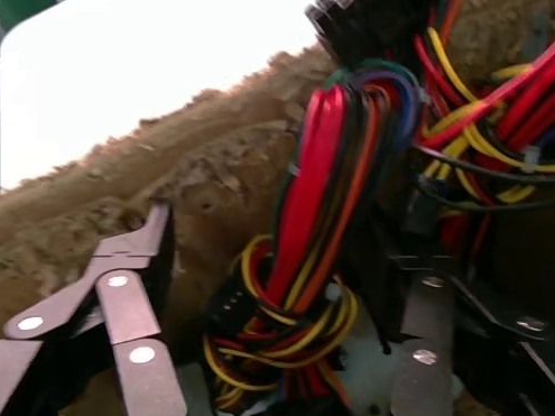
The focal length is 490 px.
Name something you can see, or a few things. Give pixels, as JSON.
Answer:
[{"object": "power supply", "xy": [369, 369]}]

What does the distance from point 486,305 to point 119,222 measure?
117 millimetres

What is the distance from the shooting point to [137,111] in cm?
59.3

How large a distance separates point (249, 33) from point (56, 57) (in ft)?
1.002

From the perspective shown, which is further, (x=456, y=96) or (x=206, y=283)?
(x=206, y=283)

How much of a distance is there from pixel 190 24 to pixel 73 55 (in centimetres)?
18.4

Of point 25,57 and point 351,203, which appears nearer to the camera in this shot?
point 351,203

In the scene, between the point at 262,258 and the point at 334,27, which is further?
the point at 262,258

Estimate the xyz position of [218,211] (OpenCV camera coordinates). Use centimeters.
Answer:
(-2.2, 0.1, 17.8)

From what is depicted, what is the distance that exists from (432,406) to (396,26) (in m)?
0.106

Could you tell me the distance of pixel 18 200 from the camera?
0.513ft

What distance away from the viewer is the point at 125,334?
9.7 cm

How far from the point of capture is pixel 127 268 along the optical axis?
0.120 m

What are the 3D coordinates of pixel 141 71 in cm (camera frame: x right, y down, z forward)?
(-18.0, -18.1, 63.2)

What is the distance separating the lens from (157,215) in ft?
0.494

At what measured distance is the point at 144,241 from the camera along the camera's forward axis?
0.133 meters

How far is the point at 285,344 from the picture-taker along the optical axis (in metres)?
0.168

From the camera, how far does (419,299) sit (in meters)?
0.111
